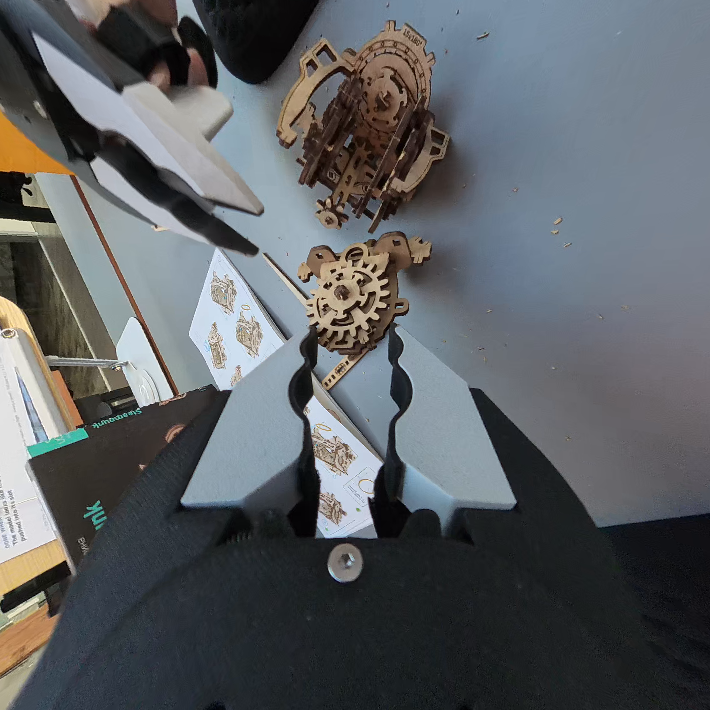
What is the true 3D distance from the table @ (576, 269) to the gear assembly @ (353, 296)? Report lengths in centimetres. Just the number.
11
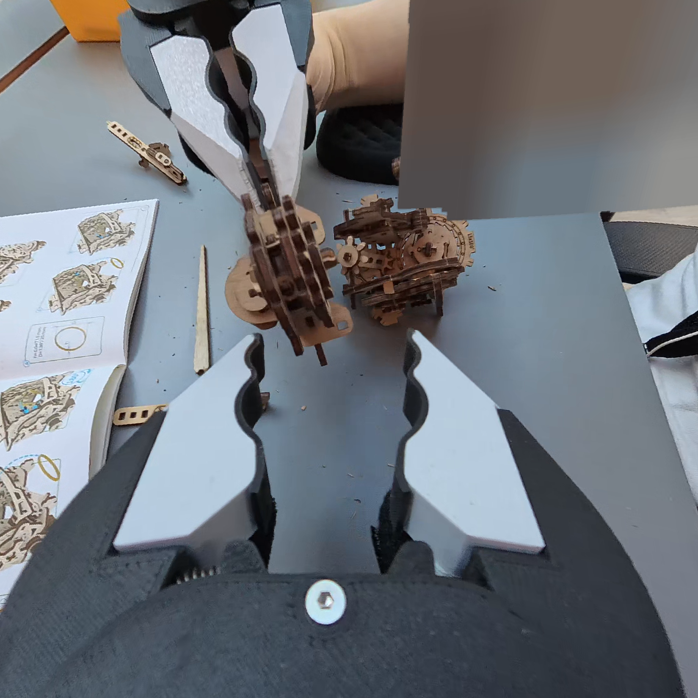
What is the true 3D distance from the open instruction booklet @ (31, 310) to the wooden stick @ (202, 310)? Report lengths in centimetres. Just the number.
11
